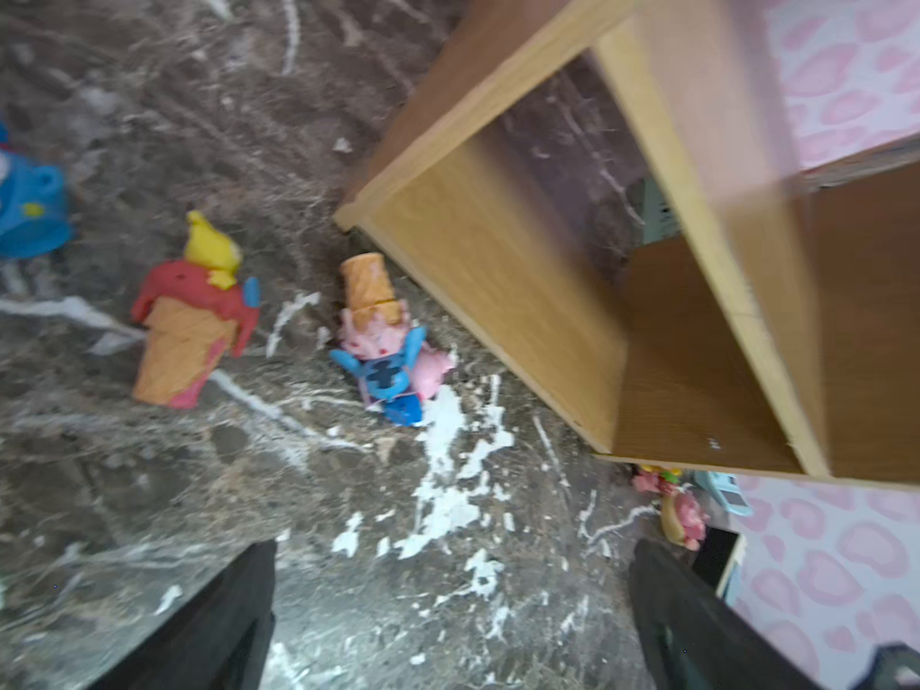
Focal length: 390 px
> In this photo, which edge of the blue-white toy at pixel (2, 197) faces toward the ice-cream-cone toy at pixel (194, 307): right or left?
Right.
> If something is placed just right of the blue-white toy at pixel (2, 197) in the picture, is it on the side of the blue-white toy at pixel (2, 197) that faces the ice-cream-cone toy at pixel (194, 307)?
Yes.
